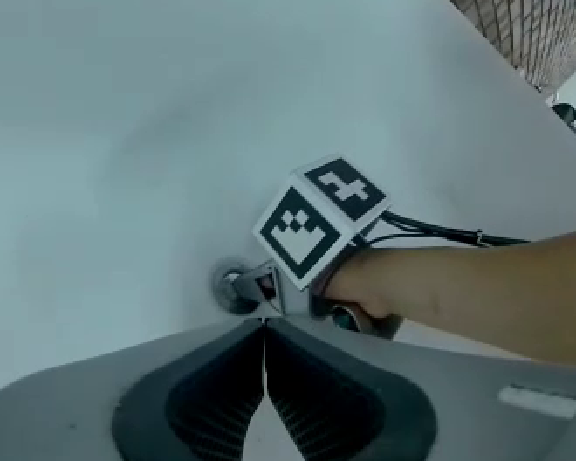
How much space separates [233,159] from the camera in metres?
0.324

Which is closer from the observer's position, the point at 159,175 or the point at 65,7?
the point at 65,7

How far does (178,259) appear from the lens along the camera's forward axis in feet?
1.009

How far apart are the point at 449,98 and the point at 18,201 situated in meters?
0.605

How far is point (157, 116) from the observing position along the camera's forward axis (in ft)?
0.835

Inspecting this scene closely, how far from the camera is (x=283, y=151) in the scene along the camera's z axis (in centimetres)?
34.8

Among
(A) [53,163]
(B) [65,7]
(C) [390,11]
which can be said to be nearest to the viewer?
(B) [65,7]

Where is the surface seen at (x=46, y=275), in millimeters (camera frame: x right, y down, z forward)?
(-261, 62, 224)

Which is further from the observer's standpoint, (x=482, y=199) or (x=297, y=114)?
(x=482, y=199)

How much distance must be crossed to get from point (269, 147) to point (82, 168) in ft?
0.764

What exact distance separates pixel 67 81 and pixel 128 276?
0.731ft

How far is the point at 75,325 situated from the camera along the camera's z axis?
0.251m

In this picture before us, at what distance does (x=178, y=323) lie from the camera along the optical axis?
0.315m

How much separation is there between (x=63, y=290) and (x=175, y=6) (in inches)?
13.01

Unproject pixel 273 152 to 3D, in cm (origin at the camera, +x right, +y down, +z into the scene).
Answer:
(-1.9, -10.5, 34.5)

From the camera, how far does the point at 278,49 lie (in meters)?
0.272

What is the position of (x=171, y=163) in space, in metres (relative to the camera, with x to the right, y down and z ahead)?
(-0.138, -0.078, 0.286)

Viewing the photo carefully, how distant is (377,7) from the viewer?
0.874ft

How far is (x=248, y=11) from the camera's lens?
22.2 cm

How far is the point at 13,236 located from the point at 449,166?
0.638 m

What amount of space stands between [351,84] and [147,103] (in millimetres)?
275

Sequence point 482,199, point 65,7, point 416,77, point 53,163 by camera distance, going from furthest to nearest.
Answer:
point 482,199 > point 416,77 > point 53,163 > point 65,7

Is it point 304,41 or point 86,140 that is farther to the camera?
point 304,41
